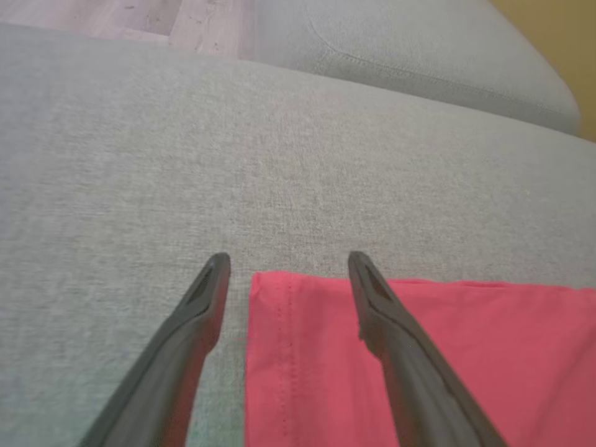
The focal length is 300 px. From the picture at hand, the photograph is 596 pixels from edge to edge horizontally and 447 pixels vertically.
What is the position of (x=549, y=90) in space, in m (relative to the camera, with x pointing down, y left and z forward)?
(-0.232, -0.436, 0.534)

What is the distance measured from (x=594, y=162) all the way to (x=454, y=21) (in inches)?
14.18

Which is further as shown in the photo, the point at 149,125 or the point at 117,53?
the point at 117,53

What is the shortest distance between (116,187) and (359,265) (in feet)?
0.401

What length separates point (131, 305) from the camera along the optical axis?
116mm

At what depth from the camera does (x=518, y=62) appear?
53.6cm

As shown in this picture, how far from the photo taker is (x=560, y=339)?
0.499 feet

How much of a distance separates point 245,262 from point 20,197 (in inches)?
4.16

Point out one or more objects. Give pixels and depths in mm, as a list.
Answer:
- cushion [77,156]: 151 mm
- floor [139,19]: 963 mm

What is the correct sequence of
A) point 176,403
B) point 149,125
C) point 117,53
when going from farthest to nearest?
point 117,53 > point 149,125 > point 176,403

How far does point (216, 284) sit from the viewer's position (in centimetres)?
8.8

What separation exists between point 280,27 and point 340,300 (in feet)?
1.675

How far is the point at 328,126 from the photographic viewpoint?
22.1 cm

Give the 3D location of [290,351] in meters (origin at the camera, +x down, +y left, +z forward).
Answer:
(0.050, 0.003, 0.116)

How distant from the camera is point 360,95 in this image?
0.893 feet

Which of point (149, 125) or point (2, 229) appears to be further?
point (149, 125)

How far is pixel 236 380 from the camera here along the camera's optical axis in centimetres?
11.1

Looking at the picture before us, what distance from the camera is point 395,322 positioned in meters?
0.077
